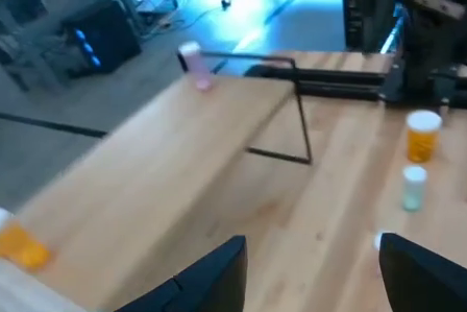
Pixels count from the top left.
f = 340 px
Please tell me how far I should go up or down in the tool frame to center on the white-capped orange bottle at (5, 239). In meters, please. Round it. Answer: down by 0.08 meters
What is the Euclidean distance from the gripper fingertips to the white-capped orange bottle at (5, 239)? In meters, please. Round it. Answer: 0.30 meters
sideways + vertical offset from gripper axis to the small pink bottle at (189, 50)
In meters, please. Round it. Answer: left by 0.14 meters, then up by 0.08 meters
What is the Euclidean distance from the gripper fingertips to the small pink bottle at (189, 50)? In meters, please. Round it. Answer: 0.43 meters
